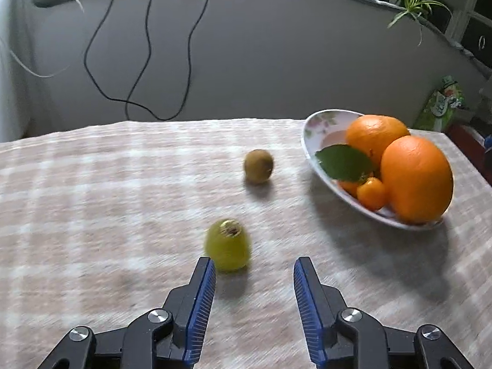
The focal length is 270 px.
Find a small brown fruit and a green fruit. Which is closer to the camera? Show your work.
Small brown fruit: pixel (258, 166), depth ≈ 23.0 cm
Green fruit: pixel (227, 247), depth ≈ 16.5 cm
Depths: 16.5 < 23.0
Answer: green fruit
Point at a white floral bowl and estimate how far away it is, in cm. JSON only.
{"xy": [324, 128], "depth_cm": 28.7}
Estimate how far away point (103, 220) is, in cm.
18.5
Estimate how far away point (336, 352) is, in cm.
6.7
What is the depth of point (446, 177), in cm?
17.8
